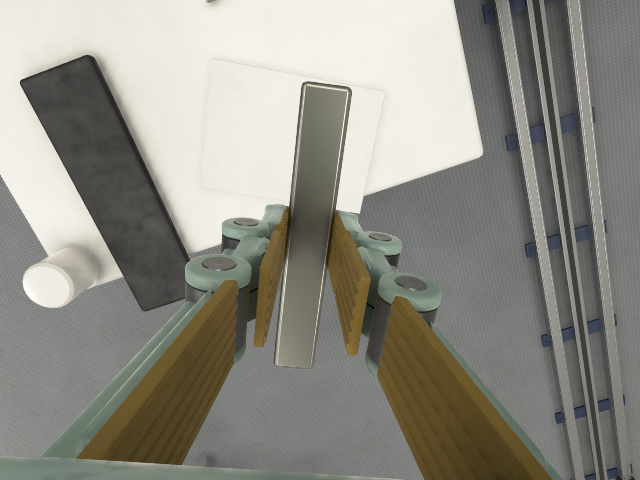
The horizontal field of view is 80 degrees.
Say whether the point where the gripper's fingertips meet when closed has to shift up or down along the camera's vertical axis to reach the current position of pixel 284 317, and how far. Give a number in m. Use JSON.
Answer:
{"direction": "down", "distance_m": 0.042}

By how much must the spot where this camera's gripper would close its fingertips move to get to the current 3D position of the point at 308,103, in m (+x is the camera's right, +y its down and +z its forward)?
(0.000, -0.073, -0.008)

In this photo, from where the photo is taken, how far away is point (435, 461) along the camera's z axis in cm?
8.9

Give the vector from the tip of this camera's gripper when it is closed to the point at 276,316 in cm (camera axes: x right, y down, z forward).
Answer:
(-17.8, 31.8, 141.5)

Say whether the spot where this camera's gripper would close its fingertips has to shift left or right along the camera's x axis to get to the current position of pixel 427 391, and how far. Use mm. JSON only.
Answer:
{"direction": "right", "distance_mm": 33}

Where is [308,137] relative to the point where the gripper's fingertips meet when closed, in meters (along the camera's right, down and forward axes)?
(0.000, -0.058, -0.003)

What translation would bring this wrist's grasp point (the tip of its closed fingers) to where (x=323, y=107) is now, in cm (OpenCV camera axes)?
(0.7, -7.1, -0.7)

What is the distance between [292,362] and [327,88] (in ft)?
0.531

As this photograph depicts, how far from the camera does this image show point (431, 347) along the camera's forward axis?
9.6 centimetres

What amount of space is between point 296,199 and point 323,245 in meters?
0.030

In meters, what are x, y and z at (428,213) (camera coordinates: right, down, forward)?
(0.425, -0.104, 1.500)

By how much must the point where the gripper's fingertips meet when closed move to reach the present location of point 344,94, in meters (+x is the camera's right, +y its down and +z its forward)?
(0.018, -0.077, -0.009)

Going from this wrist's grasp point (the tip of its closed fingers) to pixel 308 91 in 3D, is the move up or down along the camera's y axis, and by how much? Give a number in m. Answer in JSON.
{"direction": "up", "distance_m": 0.079}

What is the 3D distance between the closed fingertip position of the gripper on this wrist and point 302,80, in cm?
52.9

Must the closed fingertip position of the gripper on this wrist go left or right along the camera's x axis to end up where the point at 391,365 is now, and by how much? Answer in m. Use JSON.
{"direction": "right", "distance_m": 0.028}

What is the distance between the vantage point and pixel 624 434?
71.56 inches

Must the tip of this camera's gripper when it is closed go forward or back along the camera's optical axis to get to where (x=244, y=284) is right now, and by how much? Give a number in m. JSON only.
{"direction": "back", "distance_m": 0.079}

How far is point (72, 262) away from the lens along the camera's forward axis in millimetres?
682

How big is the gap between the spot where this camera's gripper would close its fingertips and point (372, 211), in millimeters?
1312

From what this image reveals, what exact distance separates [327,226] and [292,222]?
2.0cm
